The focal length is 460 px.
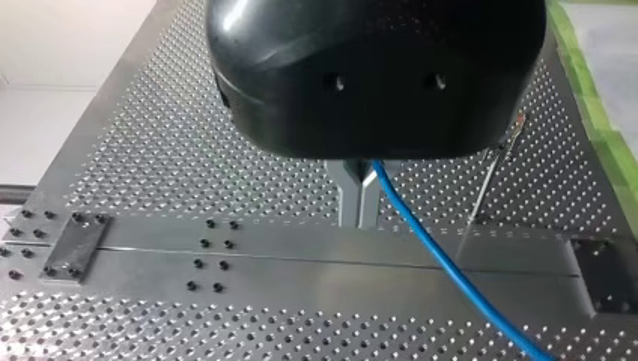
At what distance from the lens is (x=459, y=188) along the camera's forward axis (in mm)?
622

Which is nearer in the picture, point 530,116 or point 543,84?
point 530,116

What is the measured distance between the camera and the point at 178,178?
0.640 m

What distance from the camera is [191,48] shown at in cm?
86.0

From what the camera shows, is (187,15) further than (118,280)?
Yes

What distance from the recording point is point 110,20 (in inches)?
66.86

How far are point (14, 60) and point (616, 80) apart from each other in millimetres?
2087

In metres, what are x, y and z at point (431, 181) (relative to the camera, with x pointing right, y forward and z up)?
(0.148, 0.631, 0.019)

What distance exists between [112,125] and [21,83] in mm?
1585

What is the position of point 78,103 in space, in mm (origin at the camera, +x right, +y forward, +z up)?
(-993, 1859, 372)

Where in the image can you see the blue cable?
[443, 263]

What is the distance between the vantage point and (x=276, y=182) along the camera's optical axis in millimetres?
633

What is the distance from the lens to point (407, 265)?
54.2cm

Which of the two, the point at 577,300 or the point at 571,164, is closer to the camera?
the point at 577,300

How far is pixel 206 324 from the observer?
0.497 meters

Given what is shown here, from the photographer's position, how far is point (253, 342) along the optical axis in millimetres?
481

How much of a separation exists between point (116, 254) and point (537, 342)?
1.597 ft

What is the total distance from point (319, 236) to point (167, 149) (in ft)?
0.912
